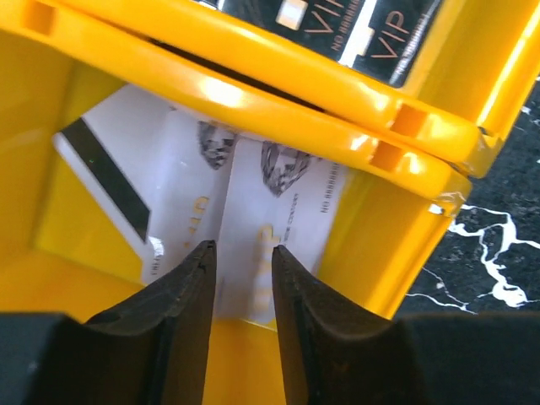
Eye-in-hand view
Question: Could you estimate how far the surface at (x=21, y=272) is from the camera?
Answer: 15.4 cm

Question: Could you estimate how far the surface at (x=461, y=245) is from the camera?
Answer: 18.8 cm

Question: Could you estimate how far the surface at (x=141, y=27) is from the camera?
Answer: 7.9 cm

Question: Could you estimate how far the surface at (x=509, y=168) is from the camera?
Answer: 17.8 cm

